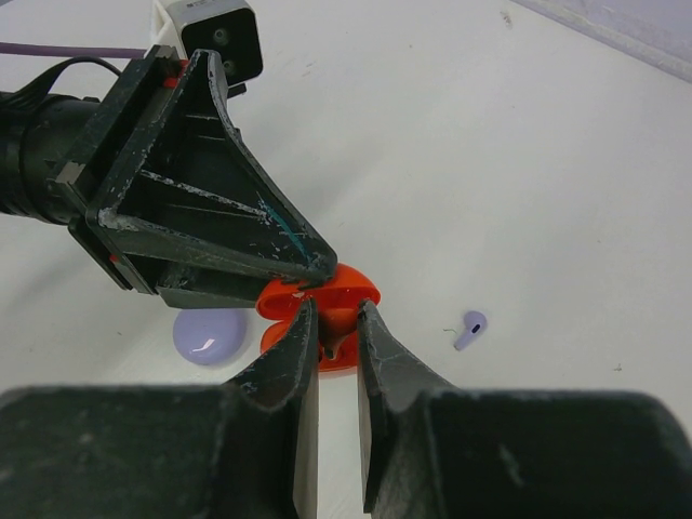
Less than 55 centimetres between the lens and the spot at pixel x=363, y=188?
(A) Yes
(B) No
(A) Yes
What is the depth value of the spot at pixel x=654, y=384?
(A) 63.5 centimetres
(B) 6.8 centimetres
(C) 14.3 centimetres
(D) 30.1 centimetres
(D) 30.1 centimetres
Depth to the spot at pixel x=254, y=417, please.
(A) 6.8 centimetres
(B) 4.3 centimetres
(B) 4.3 centimetres
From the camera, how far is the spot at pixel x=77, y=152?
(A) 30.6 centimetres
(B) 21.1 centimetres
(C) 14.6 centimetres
(C) 14.6 centimetres
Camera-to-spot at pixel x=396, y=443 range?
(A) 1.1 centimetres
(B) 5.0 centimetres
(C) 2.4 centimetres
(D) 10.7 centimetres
(B) 5.0 centimetres
